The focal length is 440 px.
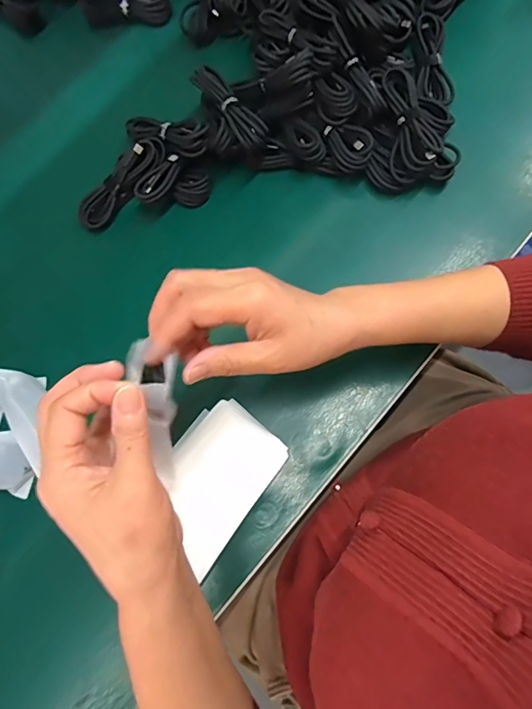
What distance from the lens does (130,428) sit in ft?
0.792

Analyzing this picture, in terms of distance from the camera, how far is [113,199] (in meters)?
0.462

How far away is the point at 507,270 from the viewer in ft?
1.090

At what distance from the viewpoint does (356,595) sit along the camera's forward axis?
235 millimetres

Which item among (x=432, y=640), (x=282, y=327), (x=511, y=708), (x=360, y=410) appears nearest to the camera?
(x=511, y=708)

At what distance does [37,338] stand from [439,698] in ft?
1.477

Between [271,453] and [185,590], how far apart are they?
0.504 feet

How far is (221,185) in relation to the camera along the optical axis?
1.576 ft

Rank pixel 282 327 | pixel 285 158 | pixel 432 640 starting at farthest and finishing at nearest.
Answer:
pixel 285 158 → pixel 282 327 → pixel 432 640

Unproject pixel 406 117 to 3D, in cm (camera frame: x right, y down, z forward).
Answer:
(13.6, -22.9, 42.4)

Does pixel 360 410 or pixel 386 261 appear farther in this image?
pixel 386 261

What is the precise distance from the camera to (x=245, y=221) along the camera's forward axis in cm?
49.4

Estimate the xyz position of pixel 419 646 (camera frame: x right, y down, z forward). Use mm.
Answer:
(70, 134, 201)

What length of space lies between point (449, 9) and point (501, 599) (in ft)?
1.890

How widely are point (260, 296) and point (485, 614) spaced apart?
0.636ft

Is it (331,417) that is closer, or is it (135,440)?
(135,440)

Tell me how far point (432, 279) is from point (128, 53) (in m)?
0.479

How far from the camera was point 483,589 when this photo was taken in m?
0.202

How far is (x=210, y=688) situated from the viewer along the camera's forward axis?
257 millimetres

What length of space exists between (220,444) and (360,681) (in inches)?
8.41

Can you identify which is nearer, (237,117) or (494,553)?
(494,553)

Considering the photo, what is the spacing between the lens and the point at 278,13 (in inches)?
18.27

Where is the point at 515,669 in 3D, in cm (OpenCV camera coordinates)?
(9.9, 12.5, 17.3)
